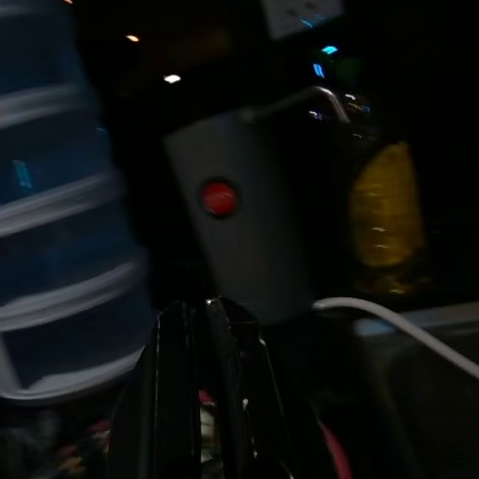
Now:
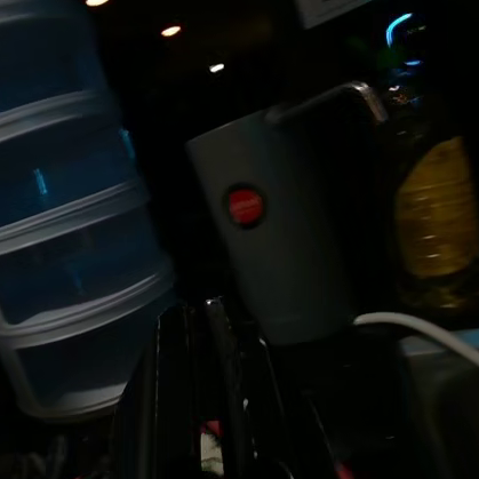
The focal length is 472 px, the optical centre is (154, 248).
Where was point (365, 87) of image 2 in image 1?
[329, 92]
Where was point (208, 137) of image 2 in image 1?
[185, 133]
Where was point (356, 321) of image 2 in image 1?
[316, 305]
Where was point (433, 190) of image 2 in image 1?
[383, 187]
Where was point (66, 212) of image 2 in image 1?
[51, 199]
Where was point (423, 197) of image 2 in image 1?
[374, 193]
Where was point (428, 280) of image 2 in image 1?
[377, 269]
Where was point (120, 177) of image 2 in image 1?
[99, 170]
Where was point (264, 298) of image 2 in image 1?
[234, 284]
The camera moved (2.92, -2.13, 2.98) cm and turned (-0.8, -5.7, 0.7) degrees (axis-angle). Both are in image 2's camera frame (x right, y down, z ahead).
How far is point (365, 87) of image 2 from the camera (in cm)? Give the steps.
Match in image 1: (329, 92)
Lens distortion: small
Corrected for the turn = (329, 92) rotated by (0.8, 5.7, -0.7) degrees = (384, 75)
Disparity in x = 384 - 365 = 19 px
Pixels from centre = 384 - 154 = 230 px
Depth = (focal length · move right - pixels from centre · move ahead) / disparity = (472 · 2.92 - 230 · 2.98) / 19 = (1378.24 - 685.4) / 19 = 692.84 / 19 = 36.5 cm
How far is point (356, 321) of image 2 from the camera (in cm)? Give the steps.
Match in image 1: (316, 305)
Lens distortion: small
Corrected for the turn = (316, 305) rotated by (0.8, 5.7, -0.7) degrees = (371, 298)
Disparity in y = 298 - 321 = -23 px
Pixels from centre = 298 - 248 = 50 px
Depth = (focal length · move down - pixels from centre · move ahead) / disparity = (472 · (-2.13) - 50 · 2.98) / (-23) = (-1005.36 - 149) / (-23) = -1154.36 / (-23) = 50.2 cm
